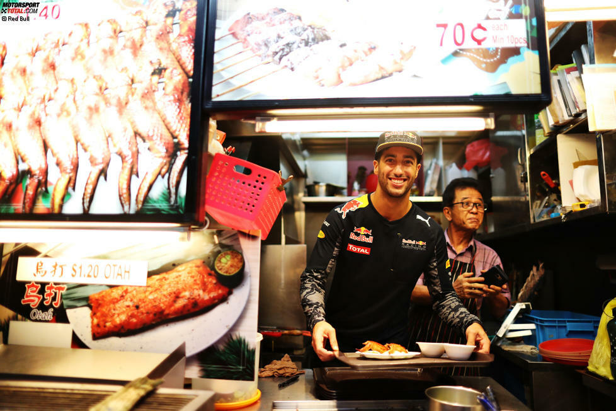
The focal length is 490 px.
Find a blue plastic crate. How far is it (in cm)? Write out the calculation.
Position in the image: (559, 326)
Edges: (517, 321), (598, 325)
Apparent span = sqrt((598 - 517)**2 + (325 - 321)**2) = 81 px
Real span ~ 36.1 cm
Depth = focal length * real span / apparent span = 490 * 36.1 / 81 = 218.4 cm
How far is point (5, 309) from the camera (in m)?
1.298
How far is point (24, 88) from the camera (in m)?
1.245
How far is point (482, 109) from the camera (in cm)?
114.4
